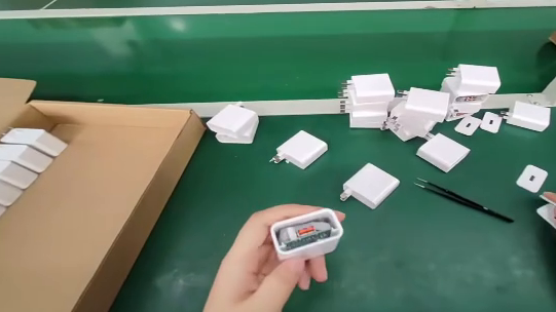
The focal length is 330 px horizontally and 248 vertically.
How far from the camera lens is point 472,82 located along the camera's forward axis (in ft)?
1.306

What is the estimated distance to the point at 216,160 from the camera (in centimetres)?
50.8

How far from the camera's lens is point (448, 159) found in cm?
43.0

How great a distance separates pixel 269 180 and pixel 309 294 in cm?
17.1

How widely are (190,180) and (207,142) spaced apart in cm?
7.7

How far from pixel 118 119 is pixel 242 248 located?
0.356 meters

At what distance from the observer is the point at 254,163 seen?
498 millimetres

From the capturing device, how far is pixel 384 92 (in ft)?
1.330

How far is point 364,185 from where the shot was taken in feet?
1.384

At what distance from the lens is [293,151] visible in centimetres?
47.1

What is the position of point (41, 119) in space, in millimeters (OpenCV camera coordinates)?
(-354, -80, 560)

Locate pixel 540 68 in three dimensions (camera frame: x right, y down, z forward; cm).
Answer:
(58.4, -24.6, 61.1)

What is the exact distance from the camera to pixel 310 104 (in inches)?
20.83

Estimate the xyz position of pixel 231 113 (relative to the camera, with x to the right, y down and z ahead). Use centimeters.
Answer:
(-6.6, -8.3, 48.6)

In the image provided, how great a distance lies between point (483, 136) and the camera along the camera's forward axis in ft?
1.528
